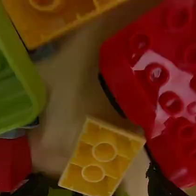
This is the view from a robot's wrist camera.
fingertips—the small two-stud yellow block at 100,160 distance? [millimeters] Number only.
14

